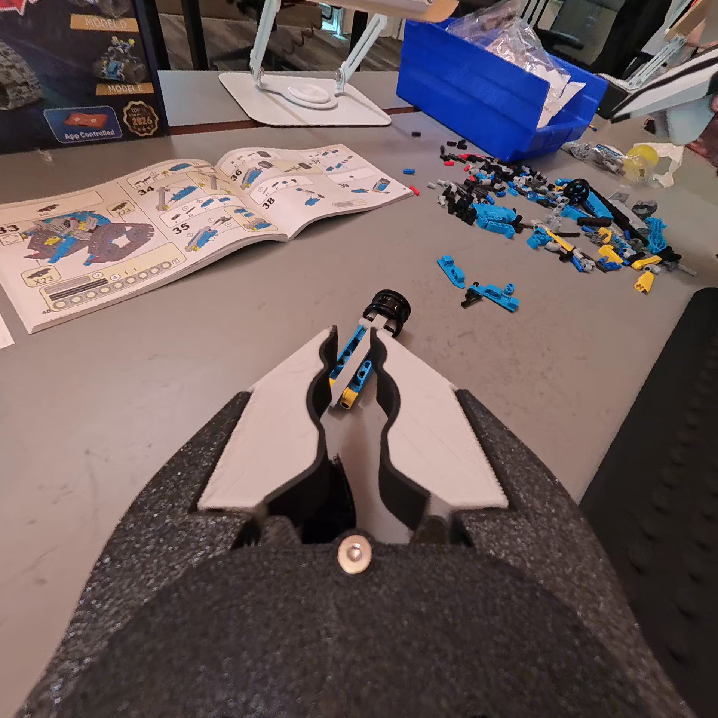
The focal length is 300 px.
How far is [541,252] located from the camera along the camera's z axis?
0.349 meters

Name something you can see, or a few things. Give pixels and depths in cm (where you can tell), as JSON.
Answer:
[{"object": "worktop", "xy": [156, 388], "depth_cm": 17.5}, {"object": "open booklet", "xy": [186, 217], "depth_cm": 24.2}, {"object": "bin", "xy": [485, 97], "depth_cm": 45.0}, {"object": "small assembly", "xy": [363, 352]}]

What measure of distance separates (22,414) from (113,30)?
311mm

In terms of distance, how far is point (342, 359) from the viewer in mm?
194

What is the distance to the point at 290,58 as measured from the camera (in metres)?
2.502

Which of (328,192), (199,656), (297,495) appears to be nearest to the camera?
(199,656)

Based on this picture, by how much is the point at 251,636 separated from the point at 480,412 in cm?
7.1

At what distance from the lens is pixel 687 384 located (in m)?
0.243

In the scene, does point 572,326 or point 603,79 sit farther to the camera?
point 603,79

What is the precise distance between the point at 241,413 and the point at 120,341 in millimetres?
155

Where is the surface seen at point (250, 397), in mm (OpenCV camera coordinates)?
(-33, 12, 91)

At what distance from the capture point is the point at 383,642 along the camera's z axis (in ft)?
0.138

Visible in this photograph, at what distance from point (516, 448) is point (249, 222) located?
0.259 m

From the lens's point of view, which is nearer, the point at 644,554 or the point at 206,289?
the point at 644,554

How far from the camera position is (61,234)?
0.722 feet

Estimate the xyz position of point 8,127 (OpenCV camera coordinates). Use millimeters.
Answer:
(-288, -191, 248)

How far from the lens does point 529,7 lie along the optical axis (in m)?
2.944

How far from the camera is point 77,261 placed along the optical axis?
210mm
